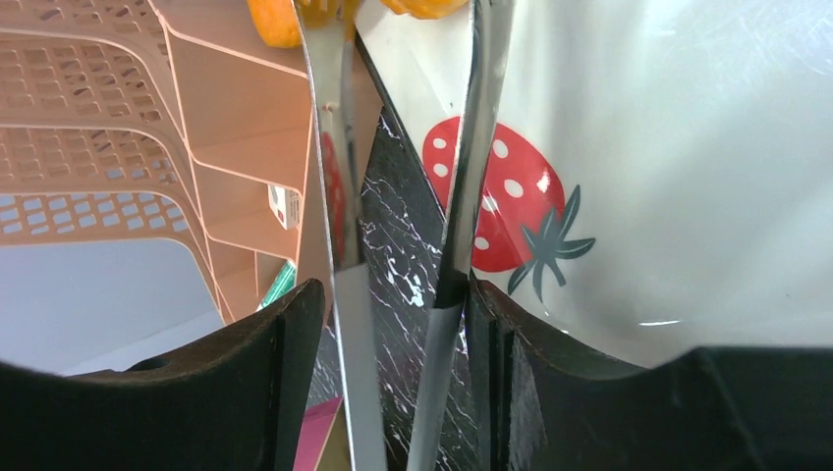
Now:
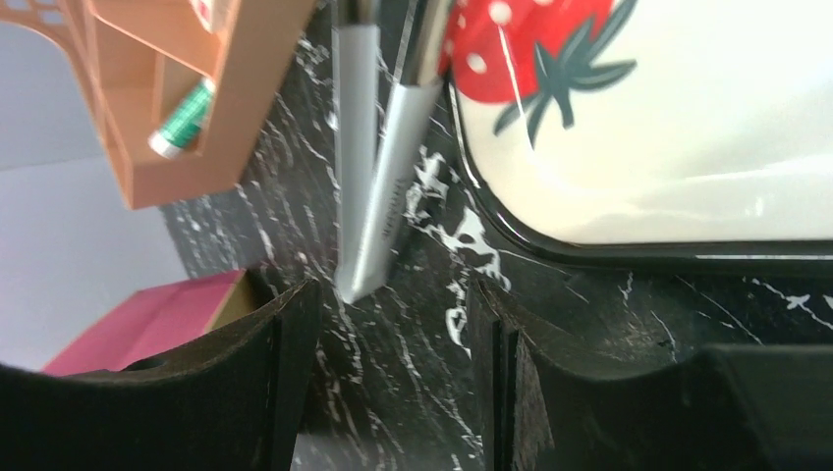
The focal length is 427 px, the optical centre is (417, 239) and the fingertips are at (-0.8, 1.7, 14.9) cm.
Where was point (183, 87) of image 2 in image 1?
[274, 271]
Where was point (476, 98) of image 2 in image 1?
[487, 269]
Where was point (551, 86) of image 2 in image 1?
[541, 256]
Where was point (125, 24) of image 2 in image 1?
[229, 238]
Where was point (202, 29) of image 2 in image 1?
[282, 229]
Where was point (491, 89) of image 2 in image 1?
[498, 260]
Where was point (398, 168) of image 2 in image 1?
[444, 344]
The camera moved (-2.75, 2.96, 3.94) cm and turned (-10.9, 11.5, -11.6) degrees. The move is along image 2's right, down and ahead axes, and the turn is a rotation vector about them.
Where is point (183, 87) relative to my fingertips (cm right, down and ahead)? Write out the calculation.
Same point in image 1: (274, 271)
Lens distortion: small
Without the rotation = (274, 271) rotated by (10.9, -11.5, 11.6) degrees = (173, 147)
Parallax in y = 147 − 87 = 60 px
Pixels from centre = 147 − 239 = -92 px
Depth = (focal length × move down − pixels from centre × move ahead) ÷ parallax = (427 × 2.96 − (-92) × 3.94) ÷ 60 = (1263.92 − (-362.48)) ÷ 60 = 1626.4 ÷ 60 = 27.1 cm
Right of the camera ≈ -15.1 cm
Down from the camera ≈ -9.7 cm
From the fingertips = (right, down, depth) − fingertips = (-15.1, -9.7, 27.1) − (-0.8, 1.7, 14.9) = (-14.3, -11.4, 12.2) cm
Would closing now pinch that exact spot? no
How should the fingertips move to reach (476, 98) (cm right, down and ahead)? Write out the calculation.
Same point in image 1: (487, 269)
Lens distortion: small
Without the rotation = (487, 269) rotated by (10.9, -11.5, 11.6) degrees = (402, 193)
Parallax in y = 193 − 98 = 95 px
Pixels from centre = 193 − 239 = -46 px
Depth = (focal length × move down − pixels from centre × move ahead) ÷ parallax = (427 × 2.96 − (-46) × 3.94) ÷ 95 = (1263.92 − (-181.24)) ÷ 95 = 1445.16 ÷ 95 = 15.2 cm
Right of the camera = (x − centre x) × depth ÷ focal length = (476 − 417) × 15.2 ÷ 427 = 2.1 cm
Down from the camera = (y − centre y) × depth ÷ focal length = (98 − 239) × 15.2 ÷ 427 = -5.0 cm
From the fingertips = (right, down, depth) − fingertips = (2.1, -5.0, 15.2) − (-0.8, 1.7, 14.9) = (2.9, -6.7, 0.3) cm
Would closing now pinch that exact spot? no
